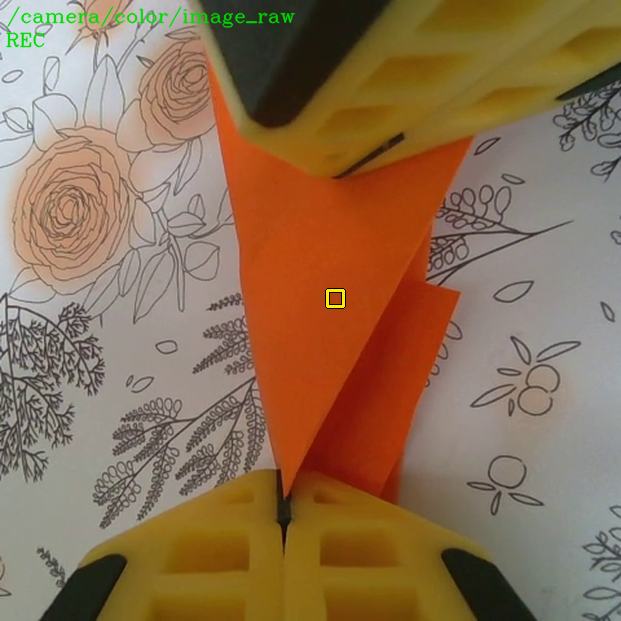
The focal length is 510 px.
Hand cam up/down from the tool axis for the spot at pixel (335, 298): up
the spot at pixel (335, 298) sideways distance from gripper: right by 0.4 inches
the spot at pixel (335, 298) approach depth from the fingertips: 0.5 inches
